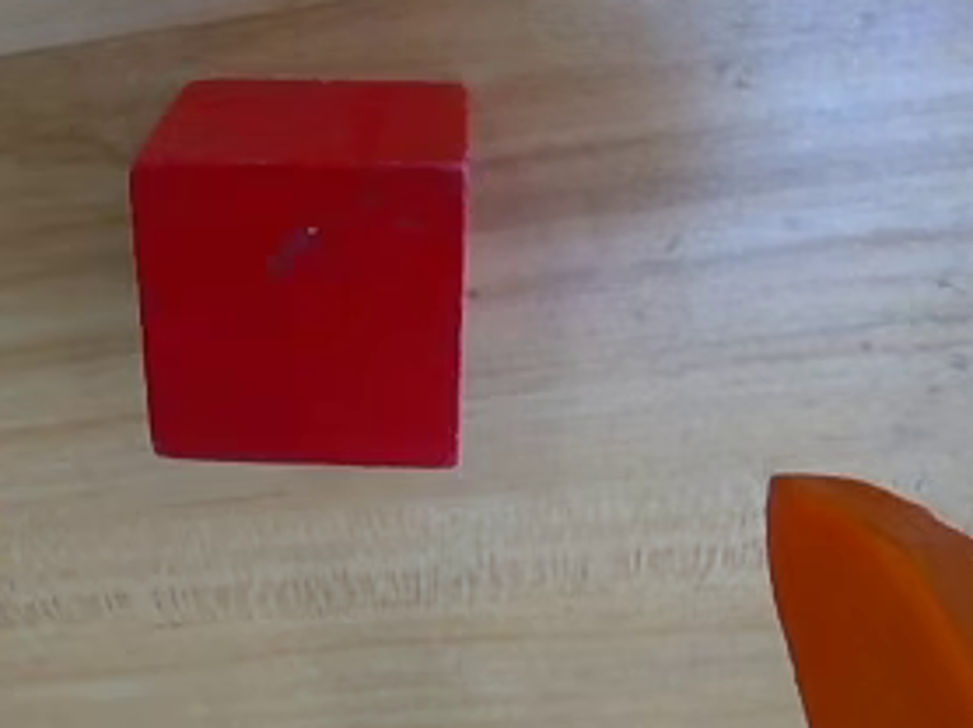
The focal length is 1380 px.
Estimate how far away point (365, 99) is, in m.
0.183
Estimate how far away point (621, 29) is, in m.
0.187
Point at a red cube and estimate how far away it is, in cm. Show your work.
Position in the image: (299, 204)
Endpoints: (138, 274), (463, 274)
Apparent size = 463 − 138 = 325 px
True size ≈ 3.7 cm
Distance = focal length × true size / apparent size = 1380 × 3.7 / 325 = 15.7 cm
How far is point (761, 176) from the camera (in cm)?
19.4
